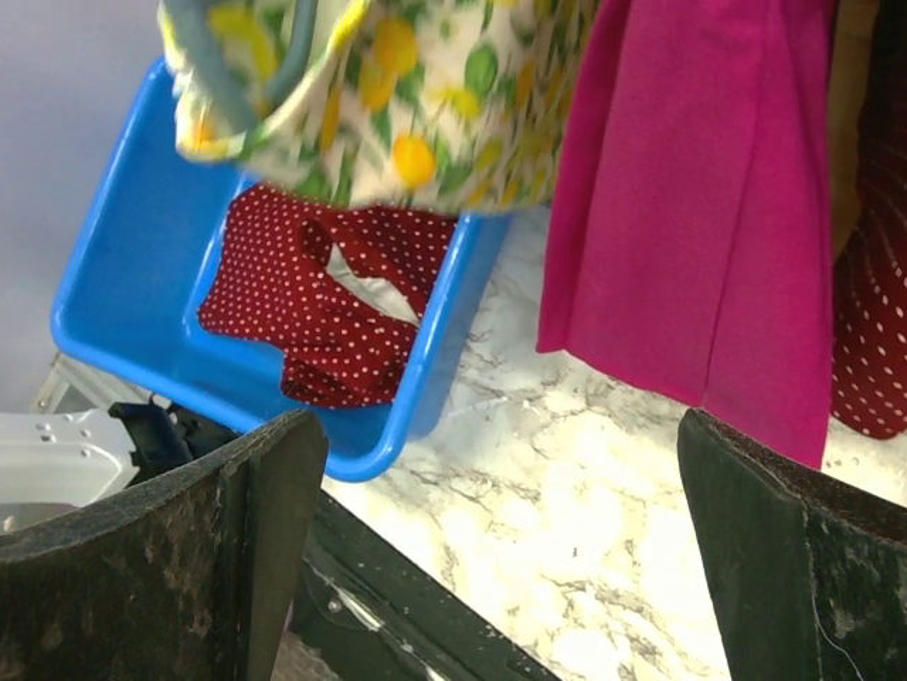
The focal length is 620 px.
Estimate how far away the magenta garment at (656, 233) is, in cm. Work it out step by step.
Actual size ≈ 11.0 cm
Edges: (550, 233), (829, 233)
Apparent size = 829 − 550 = 279 px
Depth = focal length × actual size ÷ apparent size = 620 × 11.0 ÷ 279 = 24.4 cm
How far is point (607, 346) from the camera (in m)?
0.296
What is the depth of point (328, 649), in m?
0.566
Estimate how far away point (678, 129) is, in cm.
18.3
